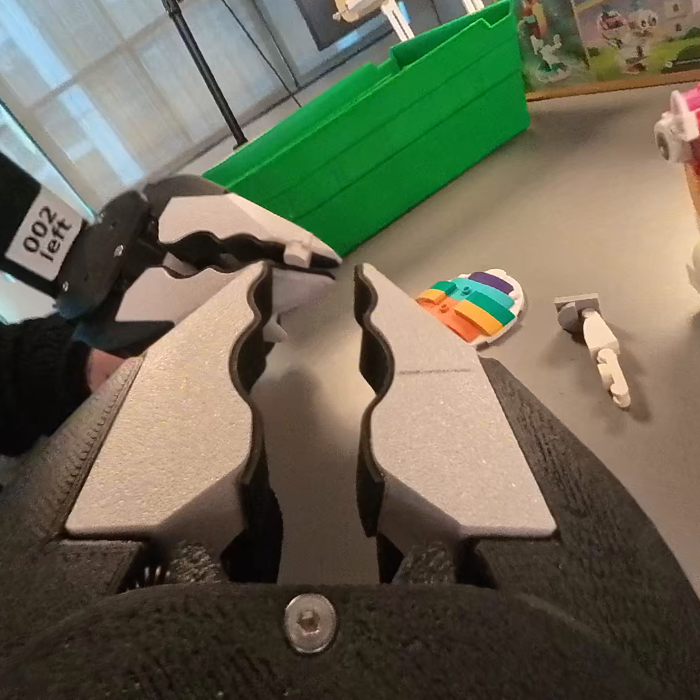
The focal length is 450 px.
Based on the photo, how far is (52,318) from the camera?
0.345 m

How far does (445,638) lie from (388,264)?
0.296 metres

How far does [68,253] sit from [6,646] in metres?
0.219

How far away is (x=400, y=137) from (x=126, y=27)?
9.225 feet

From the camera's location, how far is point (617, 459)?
159 mm

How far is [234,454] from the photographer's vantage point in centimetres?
7.5

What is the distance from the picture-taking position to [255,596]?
55mm

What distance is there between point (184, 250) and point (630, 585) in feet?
0.596

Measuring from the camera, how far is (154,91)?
242.6 cm

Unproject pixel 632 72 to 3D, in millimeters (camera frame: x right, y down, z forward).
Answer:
(214, -216, 347)

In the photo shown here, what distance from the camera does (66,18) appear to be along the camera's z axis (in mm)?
2162

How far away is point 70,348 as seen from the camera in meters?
0.326

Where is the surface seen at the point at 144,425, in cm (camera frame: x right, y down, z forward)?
(-3.7, 1.3, 7.8)

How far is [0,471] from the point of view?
1.221 feet

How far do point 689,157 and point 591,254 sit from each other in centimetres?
8.2

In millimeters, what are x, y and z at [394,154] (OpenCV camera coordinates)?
(32, -157, 346)

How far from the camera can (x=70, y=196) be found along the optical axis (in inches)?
102.02
